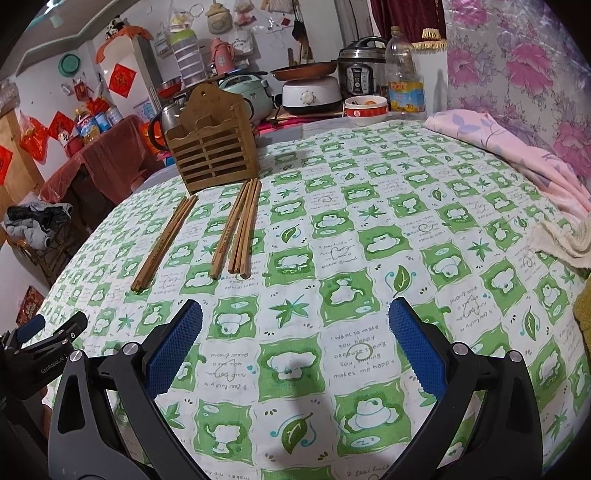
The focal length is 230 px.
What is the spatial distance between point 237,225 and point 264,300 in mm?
130

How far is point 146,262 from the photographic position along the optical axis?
0.822ft

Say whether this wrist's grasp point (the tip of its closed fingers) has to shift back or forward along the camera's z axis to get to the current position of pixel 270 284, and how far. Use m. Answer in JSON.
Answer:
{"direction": "forward", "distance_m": 0.065}

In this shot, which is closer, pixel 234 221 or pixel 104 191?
pixel 234 221

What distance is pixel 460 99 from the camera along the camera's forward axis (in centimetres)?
39.0

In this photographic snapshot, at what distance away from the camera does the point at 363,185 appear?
286mm

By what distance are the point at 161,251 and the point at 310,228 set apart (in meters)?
0.201

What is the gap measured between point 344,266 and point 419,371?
12.6cm

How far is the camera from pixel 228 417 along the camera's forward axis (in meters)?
0.108

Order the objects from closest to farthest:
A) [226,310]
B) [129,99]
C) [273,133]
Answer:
1. [226,310]
2. [273,133]
3. [129,99]

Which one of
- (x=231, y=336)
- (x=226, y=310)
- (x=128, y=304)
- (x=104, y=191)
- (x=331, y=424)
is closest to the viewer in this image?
(x=331, y=424)

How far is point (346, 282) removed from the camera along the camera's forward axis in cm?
17.7

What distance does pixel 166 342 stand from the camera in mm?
71

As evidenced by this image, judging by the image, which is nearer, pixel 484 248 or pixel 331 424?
pixel 331 424

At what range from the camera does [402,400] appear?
9.8 cm

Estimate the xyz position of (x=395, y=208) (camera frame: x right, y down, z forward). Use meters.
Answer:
(0.111, -0.031, 0.235)

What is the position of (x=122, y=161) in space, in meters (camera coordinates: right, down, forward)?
(-1.403, -0.601, 1.369)

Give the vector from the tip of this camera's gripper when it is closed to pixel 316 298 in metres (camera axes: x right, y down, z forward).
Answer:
(0.015, 0.012, 0.043)

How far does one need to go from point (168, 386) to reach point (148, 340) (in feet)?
0.067

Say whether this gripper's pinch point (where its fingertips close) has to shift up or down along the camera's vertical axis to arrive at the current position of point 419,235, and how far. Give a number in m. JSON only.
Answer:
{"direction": "up", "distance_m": 0.037}

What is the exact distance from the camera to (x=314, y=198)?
0.932ft

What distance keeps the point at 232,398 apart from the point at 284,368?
1.68 inches

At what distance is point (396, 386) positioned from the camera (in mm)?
106

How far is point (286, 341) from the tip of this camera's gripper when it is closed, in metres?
0.043

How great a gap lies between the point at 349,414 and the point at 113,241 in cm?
45.6

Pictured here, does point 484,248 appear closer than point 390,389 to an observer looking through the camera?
No

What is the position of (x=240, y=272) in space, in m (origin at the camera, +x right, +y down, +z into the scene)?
(-0.052, 0.034, 0.208)
